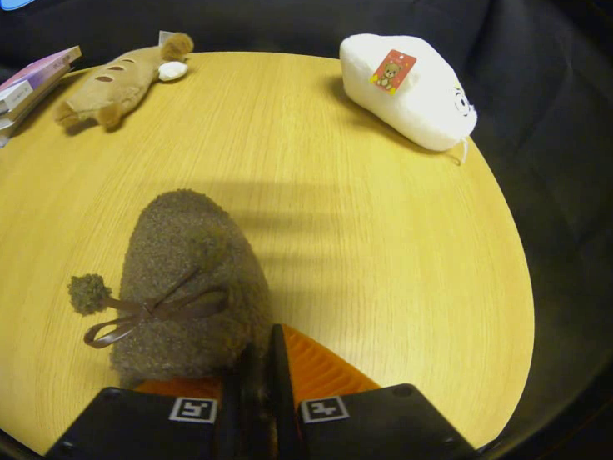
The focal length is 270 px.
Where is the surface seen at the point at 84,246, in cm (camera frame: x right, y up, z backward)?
(-19.3, -1.9, -18.3)

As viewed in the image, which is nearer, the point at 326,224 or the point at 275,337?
the point at 275,337

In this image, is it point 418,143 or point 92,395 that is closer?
point 92,395

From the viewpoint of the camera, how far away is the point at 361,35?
0.821 feet

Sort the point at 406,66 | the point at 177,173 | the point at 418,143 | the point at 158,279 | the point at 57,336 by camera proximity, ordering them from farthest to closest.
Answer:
the point at 418,143 → the point at 177,173 → the point at 406,66 → the point at 57,336 → the point at 158,279

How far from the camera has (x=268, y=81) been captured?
14.47 inches

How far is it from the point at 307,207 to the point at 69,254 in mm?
223

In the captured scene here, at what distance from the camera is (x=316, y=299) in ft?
0.612

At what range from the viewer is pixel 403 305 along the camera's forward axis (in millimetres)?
190

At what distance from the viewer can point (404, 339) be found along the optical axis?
174mm

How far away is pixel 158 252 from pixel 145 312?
0.035 meters

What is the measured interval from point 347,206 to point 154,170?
0.639 feet

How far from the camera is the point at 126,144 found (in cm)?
25.8

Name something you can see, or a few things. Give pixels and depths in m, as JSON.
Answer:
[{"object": "fuzzy brown shoe", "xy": [186, 284], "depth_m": 0.111}, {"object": "tan bread-shaped plush toy", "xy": [120, 84], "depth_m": 0.243}, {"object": "wooden table", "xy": [370, 242], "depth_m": 0.219}, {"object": "white plush toy", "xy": [407, 88], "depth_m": 0.227}]

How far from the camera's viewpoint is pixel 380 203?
245mm

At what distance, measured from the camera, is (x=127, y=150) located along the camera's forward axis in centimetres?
25.3

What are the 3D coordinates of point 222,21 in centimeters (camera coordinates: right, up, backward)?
(-15.3, 51.5, -39.8)

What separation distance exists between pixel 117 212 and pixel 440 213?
12.08 inches
